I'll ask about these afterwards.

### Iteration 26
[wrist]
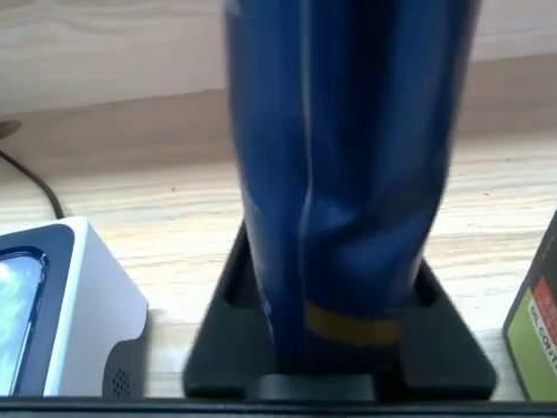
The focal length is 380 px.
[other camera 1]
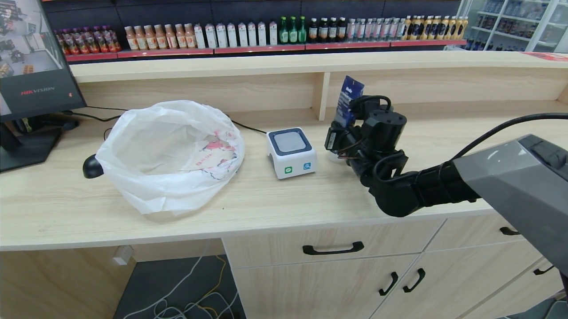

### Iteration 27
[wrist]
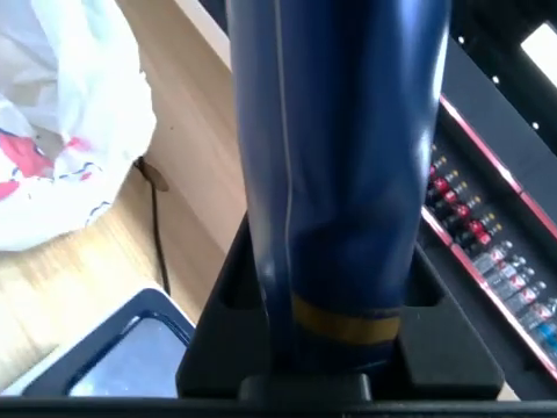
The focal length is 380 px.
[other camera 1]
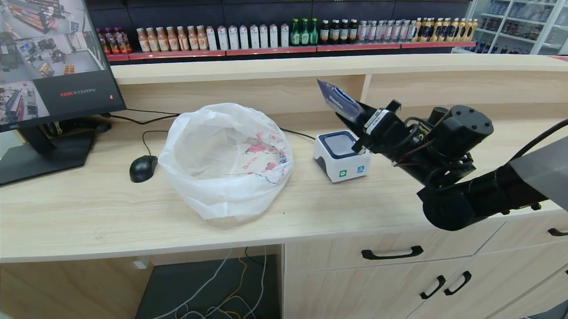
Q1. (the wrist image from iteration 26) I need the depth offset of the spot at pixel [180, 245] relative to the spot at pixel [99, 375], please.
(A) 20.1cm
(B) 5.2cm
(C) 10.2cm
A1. C

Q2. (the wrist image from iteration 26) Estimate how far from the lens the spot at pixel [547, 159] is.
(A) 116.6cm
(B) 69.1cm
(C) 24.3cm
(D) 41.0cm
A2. C

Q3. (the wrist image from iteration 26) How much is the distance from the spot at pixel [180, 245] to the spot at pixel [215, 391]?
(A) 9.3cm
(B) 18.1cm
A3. B

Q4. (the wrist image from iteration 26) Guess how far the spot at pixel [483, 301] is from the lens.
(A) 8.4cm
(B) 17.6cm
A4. B

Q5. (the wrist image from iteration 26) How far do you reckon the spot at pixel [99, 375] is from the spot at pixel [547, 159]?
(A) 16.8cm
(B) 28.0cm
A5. B

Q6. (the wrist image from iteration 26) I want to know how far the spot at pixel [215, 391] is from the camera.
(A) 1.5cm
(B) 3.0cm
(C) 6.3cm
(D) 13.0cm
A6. C

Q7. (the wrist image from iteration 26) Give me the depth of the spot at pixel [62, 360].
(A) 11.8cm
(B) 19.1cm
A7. A

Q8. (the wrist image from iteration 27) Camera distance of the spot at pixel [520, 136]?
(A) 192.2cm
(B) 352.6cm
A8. A

